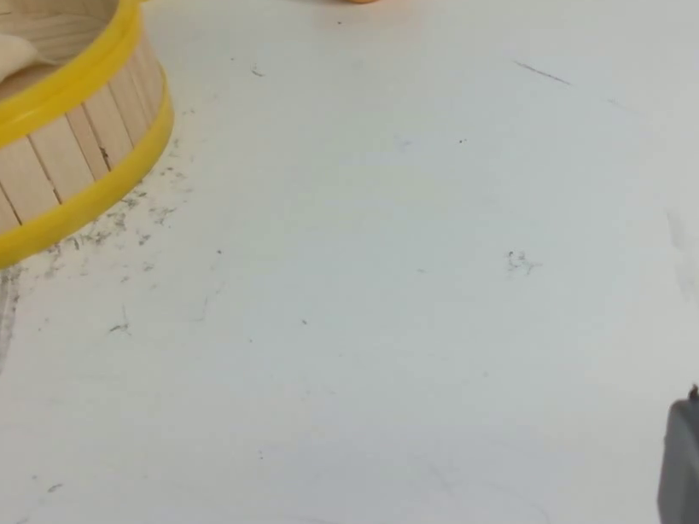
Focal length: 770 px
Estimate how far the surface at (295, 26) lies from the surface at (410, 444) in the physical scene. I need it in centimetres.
~31.5 centimetres
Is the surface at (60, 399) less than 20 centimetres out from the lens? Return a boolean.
False
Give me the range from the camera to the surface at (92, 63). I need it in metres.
0.347 metres or so.
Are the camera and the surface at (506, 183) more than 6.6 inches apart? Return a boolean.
True
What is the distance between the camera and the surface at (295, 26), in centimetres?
Approximately 48.9 centimetres.
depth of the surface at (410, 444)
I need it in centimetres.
I'd estimate 25.9 centimetres.
